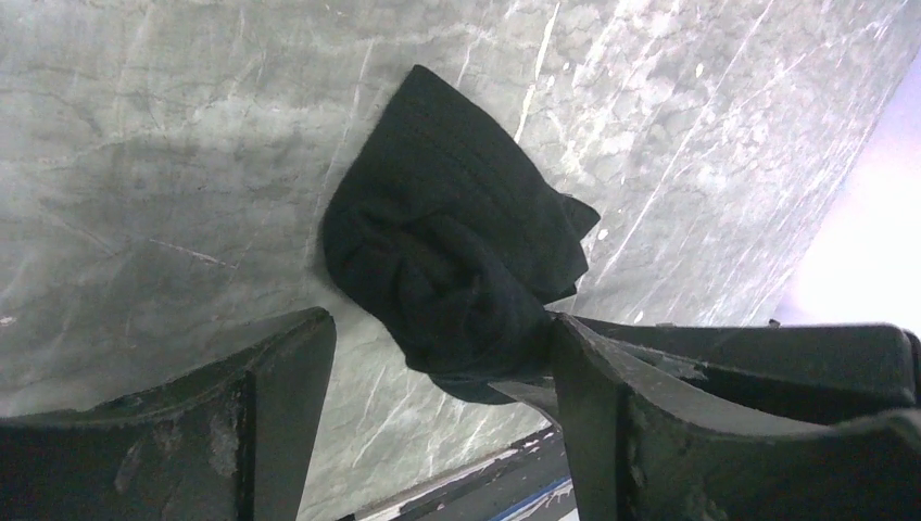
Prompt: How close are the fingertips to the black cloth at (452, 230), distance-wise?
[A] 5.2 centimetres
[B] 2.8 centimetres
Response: [B]

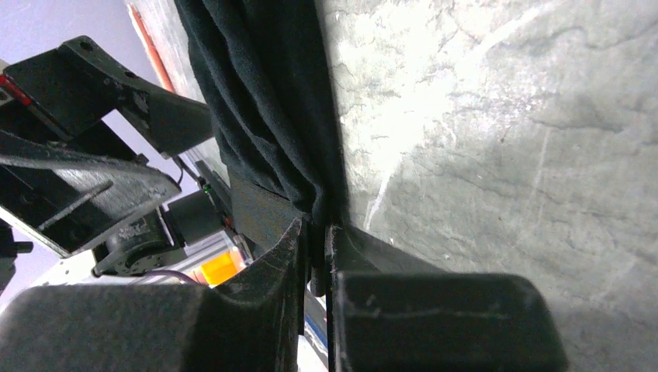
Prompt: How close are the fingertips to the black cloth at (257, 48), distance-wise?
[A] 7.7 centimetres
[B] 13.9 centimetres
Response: [A]

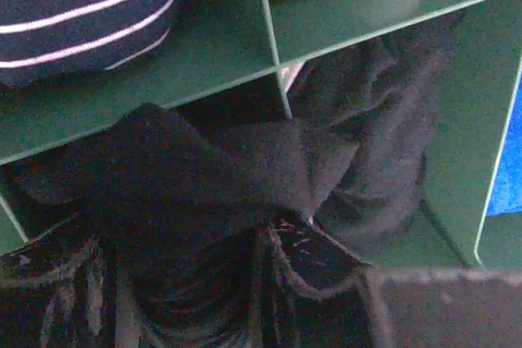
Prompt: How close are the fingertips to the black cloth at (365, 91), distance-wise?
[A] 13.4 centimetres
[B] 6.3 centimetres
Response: [B]

